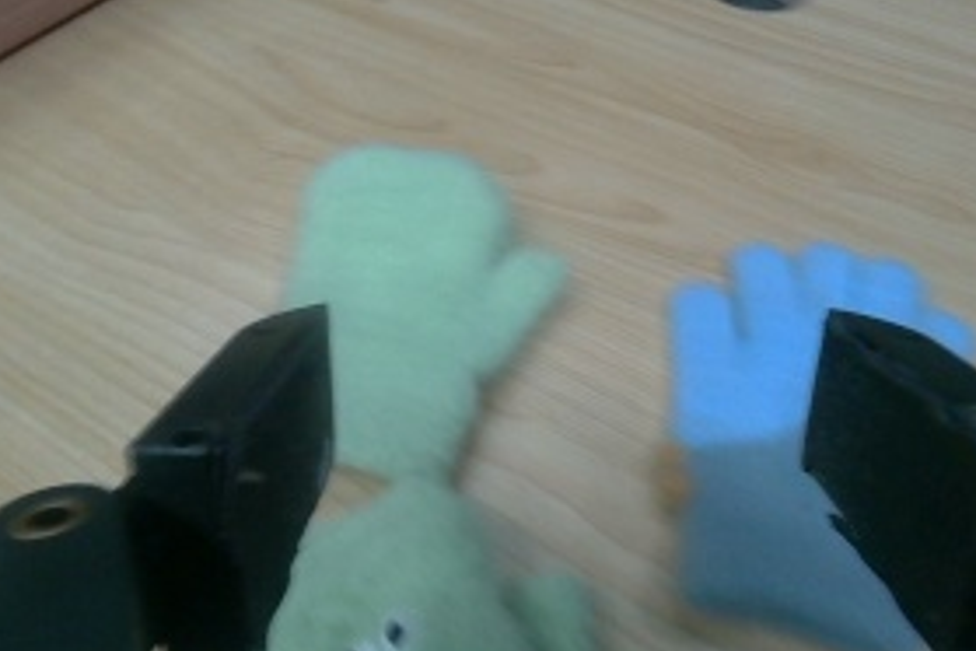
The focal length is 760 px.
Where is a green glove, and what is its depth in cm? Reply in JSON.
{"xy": [411, 260], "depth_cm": 22.8}
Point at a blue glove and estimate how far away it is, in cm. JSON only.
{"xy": [778, 572], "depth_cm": 17.5}
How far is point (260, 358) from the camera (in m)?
0.083
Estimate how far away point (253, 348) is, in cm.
8.6
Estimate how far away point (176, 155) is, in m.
0.285
